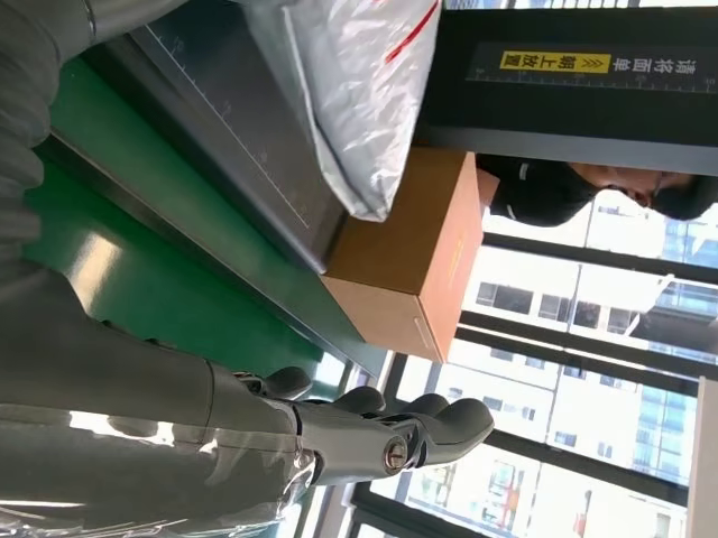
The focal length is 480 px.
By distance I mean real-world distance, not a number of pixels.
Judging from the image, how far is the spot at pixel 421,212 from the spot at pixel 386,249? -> 5.1 cm.
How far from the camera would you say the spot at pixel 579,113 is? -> 40.9 cm.
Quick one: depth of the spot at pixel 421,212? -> 48.1 cm.
